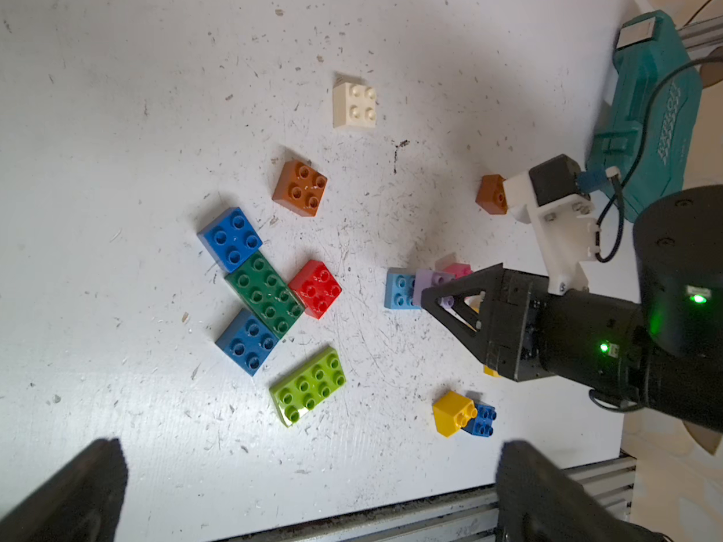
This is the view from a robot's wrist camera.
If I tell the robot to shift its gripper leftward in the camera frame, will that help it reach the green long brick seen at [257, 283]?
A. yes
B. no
A.
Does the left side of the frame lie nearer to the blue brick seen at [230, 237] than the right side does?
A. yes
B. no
A.
